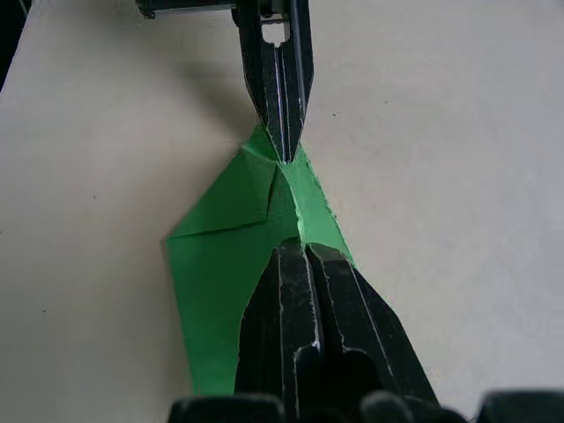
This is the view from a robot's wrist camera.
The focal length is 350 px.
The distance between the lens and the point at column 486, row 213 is 6.9 inches.
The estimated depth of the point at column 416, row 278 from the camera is 6.0 inches.
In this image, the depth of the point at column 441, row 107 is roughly 8.2 inches.
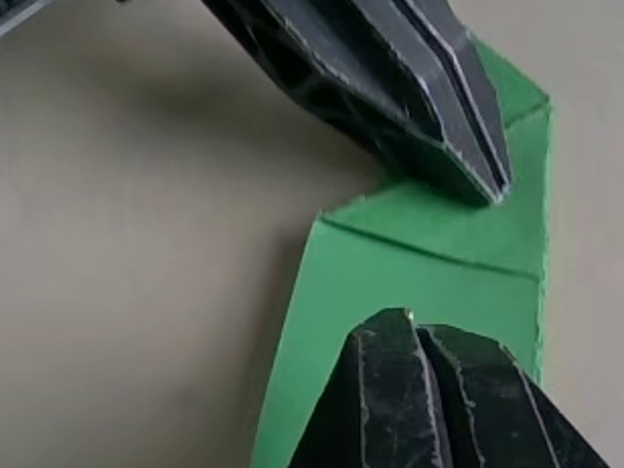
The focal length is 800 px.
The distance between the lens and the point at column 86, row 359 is 5.9 inches.
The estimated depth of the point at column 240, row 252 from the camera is 6.4 inches.
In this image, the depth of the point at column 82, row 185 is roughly 6.7 inches.
